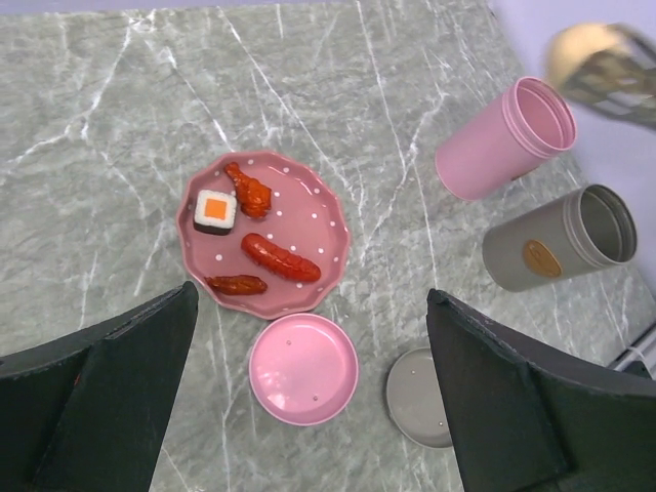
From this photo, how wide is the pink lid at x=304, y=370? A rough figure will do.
Roughly 112 millimeters.
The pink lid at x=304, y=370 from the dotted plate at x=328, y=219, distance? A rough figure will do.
Roughly 179 millimeters.
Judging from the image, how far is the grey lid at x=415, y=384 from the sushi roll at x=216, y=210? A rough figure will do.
Roughly 306 millimeters.
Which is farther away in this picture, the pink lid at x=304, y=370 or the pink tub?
The pink tub.
